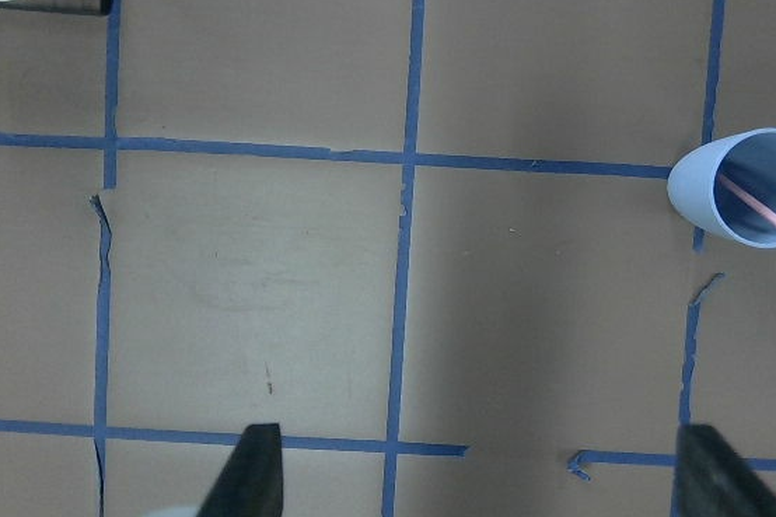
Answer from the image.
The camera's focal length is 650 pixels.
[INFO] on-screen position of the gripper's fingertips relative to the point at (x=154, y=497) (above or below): above
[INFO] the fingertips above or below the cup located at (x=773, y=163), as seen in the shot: below
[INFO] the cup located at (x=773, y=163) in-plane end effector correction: 24 centimetres right, 6 centimetres up
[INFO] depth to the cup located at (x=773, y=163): 47 centimetres
